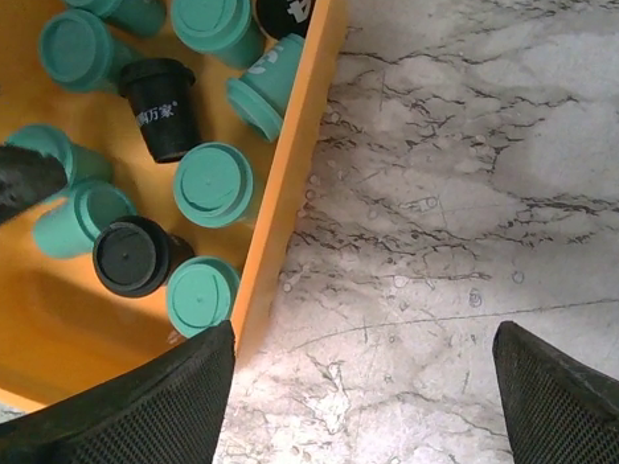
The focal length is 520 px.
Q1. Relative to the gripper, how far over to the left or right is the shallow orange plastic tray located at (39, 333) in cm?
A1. left by 16.4

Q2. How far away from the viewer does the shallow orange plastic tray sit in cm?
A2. 26.3

